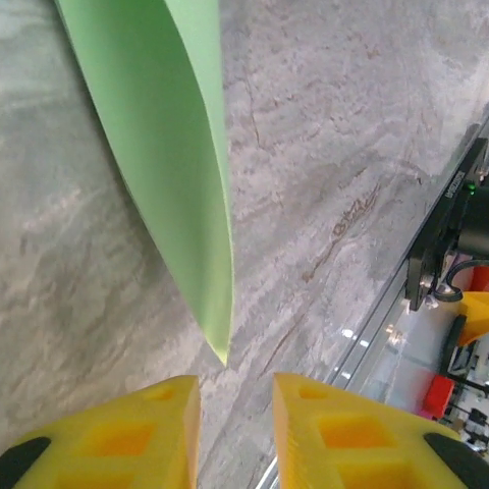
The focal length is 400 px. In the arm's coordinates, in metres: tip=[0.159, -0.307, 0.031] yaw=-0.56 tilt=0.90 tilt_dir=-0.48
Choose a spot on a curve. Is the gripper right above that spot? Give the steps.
Curve: pixel (172, 132)
Spot straight below the gripper: (172, 359)
Error right in the image ~ -0.008 m
Error up in the image ~ 0.059 m
Image right, in the arm's axes = (cos(yaw), sin(yaw)) = (cos(-0.56), sin(-0.56)) = (0.847, -0.531)
Image up, in the arm's axes = (-sin(yaw), cos(yaw)) = (0.531, 0.847)
Move = error right * image right + error up * image up = -0.008 * (0.847, -0.531) + 0.059 * (0.531, 0.847) = (0.025, 0.054) m
New position = tip + move = (0.159, -0.307) + (0.025, 0.054) = (0.184, -0.253) m
Length of the move = sqrt(0.025**2 + 0.054**2) = 0.060 m
Lined up (within 0.02 m)? 0.060 >= 0.02, so no
